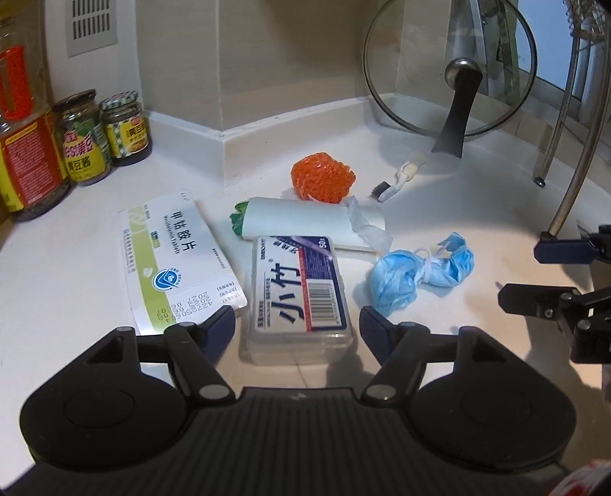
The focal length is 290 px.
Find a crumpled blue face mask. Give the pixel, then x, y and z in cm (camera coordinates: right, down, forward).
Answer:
(416, 269), at (8.0, 1.8, 17.9)

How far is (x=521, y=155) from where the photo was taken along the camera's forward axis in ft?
1.40

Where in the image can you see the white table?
(477, 214)

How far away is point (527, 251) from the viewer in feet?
0.80

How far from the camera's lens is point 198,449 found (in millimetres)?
41

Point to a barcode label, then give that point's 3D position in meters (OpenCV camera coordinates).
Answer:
(299, 295), at (0.001, 0.029, 0.154)

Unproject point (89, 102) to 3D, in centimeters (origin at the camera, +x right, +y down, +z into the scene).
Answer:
(-26.4, -17.7, 25.7)

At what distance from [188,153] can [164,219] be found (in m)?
0.14

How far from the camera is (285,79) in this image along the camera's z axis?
301mm

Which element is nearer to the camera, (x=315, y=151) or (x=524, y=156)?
(x=315, y=151)

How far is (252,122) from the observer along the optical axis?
0.30m

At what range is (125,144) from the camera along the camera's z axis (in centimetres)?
32.7

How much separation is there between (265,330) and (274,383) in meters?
0.04

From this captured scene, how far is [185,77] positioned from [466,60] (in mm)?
404

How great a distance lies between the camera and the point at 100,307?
0.17 meters

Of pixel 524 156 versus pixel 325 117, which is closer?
pixel 325 117

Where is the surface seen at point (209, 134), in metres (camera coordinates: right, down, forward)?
(-0.094, -0.116, 0.280)

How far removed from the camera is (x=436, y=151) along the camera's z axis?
427 millimetres

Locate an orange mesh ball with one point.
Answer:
[323, 177]

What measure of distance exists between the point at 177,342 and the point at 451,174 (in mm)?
412

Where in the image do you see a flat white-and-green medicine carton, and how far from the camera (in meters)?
[180,259], 0.182 meters

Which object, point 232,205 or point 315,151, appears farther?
point 315,151
